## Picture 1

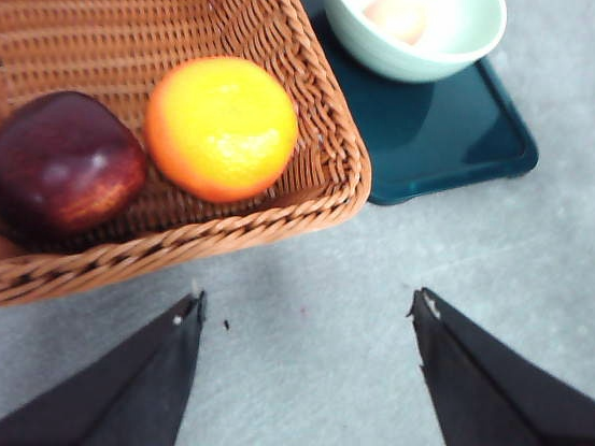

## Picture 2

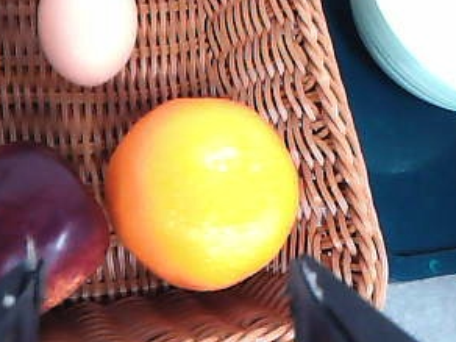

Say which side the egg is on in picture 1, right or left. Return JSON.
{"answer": "right"}
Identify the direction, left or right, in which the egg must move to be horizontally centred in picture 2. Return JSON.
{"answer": "right"}
